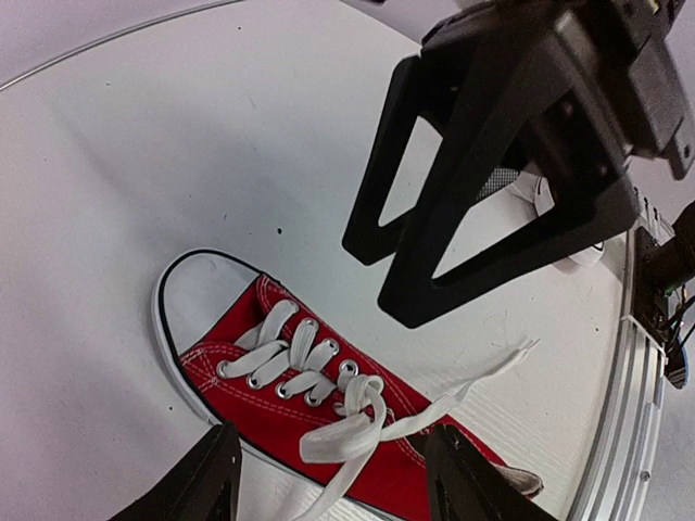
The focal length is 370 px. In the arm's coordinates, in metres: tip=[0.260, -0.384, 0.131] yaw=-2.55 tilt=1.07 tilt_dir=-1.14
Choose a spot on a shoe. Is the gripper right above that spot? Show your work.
Shoe: pixel (256, 364)
Where the gripper would land: (304, 451)
Error right in the picture ≈ -0.019 m
Error up in the picture ≈ 0.045 m
Picture right, in the arm's axes = (cos(yaw), sin(yaw)) = (cos(-2.55), sin(-2.55)) = (-0.830, -0.558)
Picture up, in the arm's axes = (-sin(yaw), cos(yaw)) = (0.558, -0.830)
Move = error right * picture right + error up * picture up = -0.019 * (-0.830, -0.558) + 0.045 * (0.558, -0.830) = (0.041, -0.027) m
New position = tip + move = (0.260, -0.384) + (0.041, -0.027) = (0.301, -0.411) m
Distance to move = sqrt(0.041^2 + (-0.027)^2) = 0.049 m
Lined up (within 0.02 m)? 0.049 >= 0.02, so no
